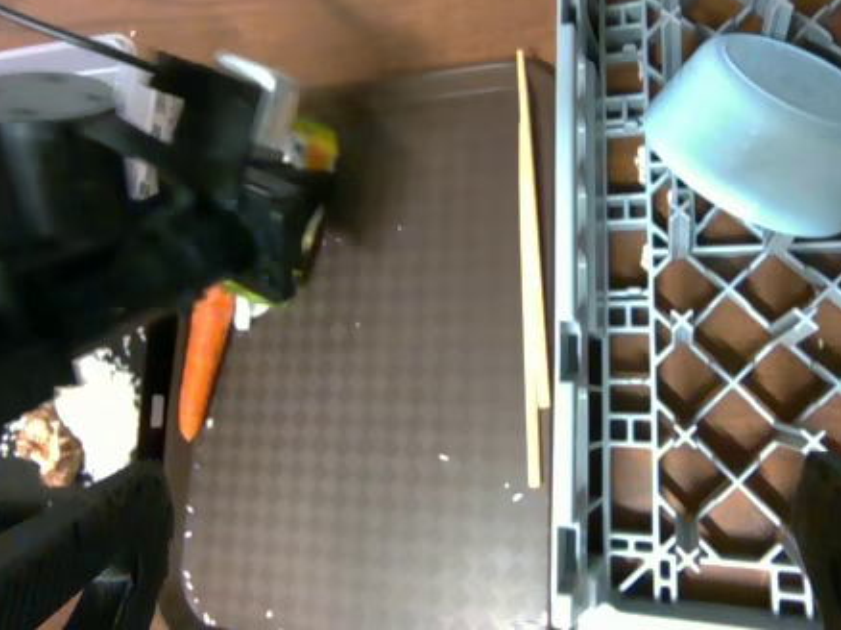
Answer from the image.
To set a sponge in the opposite half of the image from the white bowl @ (767, 127), should the robot put it in the right or left half?
left
If a wipe transition reveals the image starting from the right edge, is the gripper revealed after or before the orange carrot @ (200, 362)?
before
To approach the orange carrot @ (200, 362) from its side facing toward the gripper, should you come in from the right or left, in the camera's view?
right
